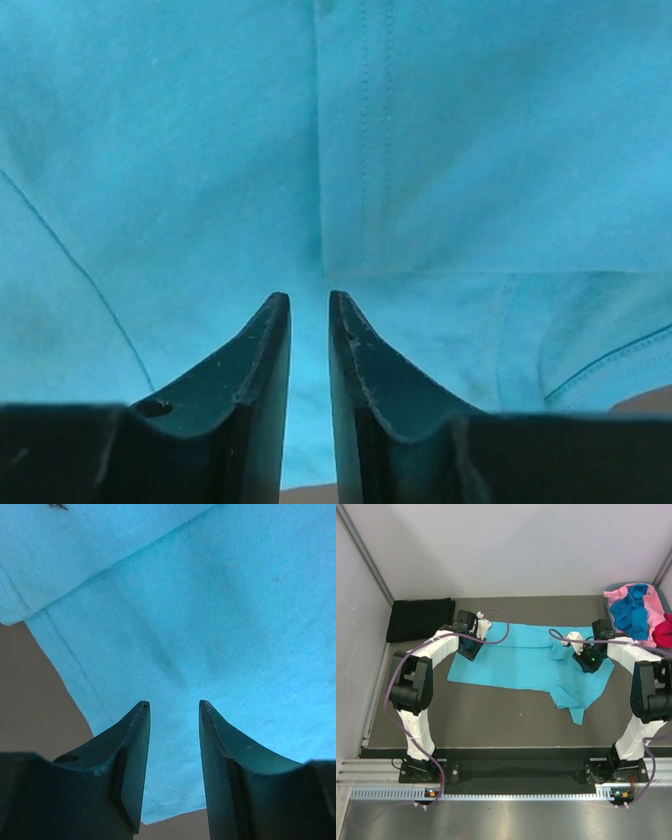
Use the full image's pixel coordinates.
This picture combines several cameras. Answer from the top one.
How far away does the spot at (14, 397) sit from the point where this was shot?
about 17.8 centimeters
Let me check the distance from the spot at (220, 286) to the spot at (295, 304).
about 2.4 centimeters
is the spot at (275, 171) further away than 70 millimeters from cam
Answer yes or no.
yes
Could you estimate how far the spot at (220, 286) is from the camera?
about 16.6 centimeters
